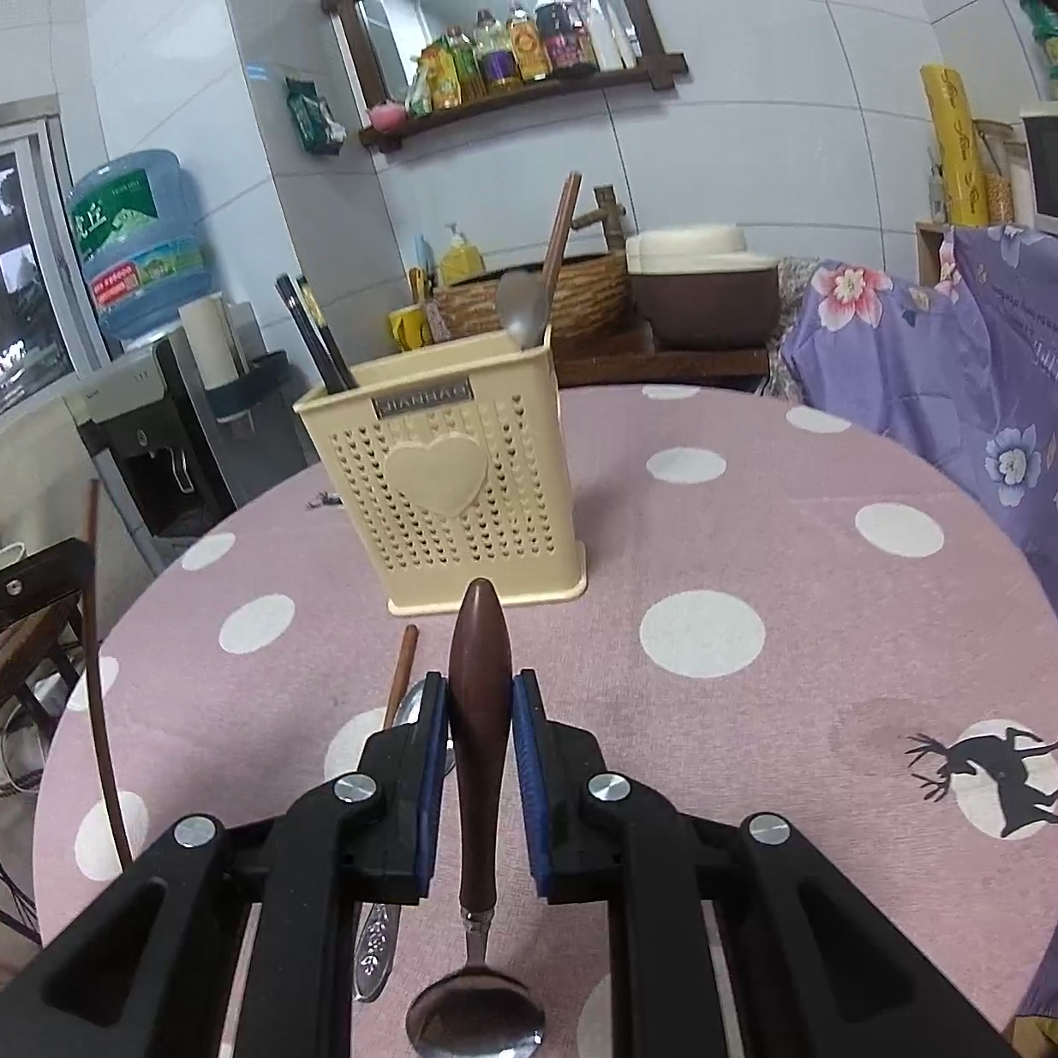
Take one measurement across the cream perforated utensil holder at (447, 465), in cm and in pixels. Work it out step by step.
Real size ≈ 13.1 cm
Edges: (341, 497), (566, 460)
Size in the image = √((566 − 341)² + (497 − 460)²) = 228 px
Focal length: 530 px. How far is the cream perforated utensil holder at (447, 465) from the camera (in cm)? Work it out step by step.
Depth = focal length × real size / size in the image = 530 × 13.1 / 228 = 30.5 cm
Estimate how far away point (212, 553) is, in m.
0.517
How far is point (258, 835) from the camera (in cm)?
6.9
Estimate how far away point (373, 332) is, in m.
1.096
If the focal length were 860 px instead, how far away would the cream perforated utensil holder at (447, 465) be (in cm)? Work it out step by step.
Depth = focal length × real size / size in the image = 860 × 13.1 / 228 = 49.4 cm
